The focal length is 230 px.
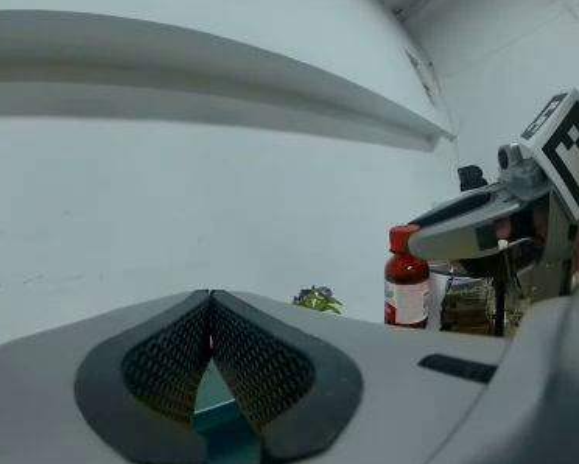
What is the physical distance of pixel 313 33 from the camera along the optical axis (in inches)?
26.93

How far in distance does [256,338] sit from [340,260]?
2.657ft

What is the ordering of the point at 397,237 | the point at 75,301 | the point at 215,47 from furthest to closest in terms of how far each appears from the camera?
the point at 215,47 → the point at 75,301 → the point at 397,237

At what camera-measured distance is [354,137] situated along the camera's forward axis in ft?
3.48

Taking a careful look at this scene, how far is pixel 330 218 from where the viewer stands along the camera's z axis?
0.85m

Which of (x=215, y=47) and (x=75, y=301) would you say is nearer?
(x=75, y=301)

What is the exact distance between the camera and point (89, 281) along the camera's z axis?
14.04 inches

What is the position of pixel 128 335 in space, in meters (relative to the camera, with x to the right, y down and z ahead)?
(-0.051, 0.038, 0.067)

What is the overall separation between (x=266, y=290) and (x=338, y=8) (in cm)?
138.7

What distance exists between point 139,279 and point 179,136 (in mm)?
350

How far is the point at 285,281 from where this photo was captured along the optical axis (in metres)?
0.69

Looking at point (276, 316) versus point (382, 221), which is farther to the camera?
point (382, 221)

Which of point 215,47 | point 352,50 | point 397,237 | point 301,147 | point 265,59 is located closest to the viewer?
point 397,237

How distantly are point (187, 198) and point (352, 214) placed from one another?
0.66m

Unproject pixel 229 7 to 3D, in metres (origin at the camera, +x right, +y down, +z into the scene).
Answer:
(-0.117, -0.588, 0.428)

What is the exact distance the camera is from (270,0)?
0.55 metres

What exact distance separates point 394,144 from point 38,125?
167.3cm

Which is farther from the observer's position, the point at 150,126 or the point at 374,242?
the point at 374,242

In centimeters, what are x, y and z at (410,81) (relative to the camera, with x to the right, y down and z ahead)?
(96.9, -102.7, 152.9)

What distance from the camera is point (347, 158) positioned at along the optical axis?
0.99 meters

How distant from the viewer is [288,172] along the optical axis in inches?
28.83

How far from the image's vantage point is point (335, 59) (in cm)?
74.6

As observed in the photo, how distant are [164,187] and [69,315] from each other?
0.34m
